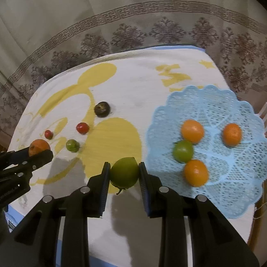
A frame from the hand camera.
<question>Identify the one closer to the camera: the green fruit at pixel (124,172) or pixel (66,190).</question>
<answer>the green fruit at pixel (124,172)</answer>
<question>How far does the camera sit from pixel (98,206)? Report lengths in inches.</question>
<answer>2.5 in</answer>
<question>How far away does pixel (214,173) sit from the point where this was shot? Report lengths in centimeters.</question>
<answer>16.9 cm</answer>
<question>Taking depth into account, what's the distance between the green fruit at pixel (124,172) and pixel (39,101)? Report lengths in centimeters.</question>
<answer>52.1 cm</answer>
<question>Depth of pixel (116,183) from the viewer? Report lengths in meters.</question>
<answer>0.110 m</answer>
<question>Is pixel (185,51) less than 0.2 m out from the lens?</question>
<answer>nope</answer>
